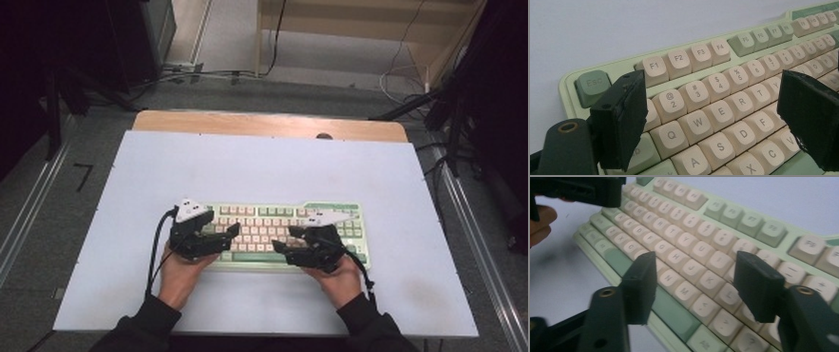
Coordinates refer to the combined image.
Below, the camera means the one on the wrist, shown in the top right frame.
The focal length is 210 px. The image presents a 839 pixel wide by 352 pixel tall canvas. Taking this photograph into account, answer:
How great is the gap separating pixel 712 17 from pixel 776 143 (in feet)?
0.551

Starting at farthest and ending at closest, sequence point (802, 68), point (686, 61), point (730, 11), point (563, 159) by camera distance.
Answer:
point (730, 11) → point (802, 68) → point (686, 61) → point (563, 159)

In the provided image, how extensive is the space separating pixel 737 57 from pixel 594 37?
0.131 meters

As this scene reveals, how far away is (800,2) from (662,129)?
12.88 inches

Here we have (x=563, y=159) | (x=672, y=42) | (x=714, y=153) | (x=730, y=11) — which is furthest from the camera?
(x=730, y=11)

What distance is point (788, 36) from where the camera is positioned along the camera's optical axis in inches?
7.77

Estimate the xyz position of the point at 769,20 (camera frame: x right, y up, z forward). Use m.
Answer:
(0.115, 0.090, 0.271)

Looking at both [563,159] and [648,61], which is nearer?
[563,159]

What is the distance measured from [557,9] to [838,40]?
11.41 inches

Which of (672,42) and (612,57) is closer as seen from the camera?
(612,57)

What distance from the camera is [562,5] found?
0.671ft

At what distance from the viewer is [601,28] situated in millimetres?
198

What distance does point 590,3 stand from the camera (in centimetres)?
21.5

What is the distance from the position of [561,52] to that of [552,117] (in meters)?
0.059

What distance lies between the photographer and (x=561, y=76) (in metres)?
0.162

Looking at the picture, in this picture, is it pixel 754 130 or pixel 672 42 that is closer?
pixel 754 130

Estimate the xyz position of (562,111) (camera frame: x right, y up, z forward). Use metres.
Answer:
(-0.085, -0.017, 0.147)

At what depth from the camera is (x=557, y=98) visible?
15.2 centimetres

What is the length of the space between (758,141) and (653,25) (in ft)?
0.504

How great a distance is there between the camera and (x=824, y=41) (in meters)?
0.207

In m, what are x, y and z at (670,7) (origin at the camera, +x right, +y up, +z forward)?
(-0.017, 0.094, 0.240)

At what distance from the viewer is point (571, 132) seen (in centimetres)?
6.9

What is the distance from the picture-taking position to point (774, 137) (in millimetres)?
137
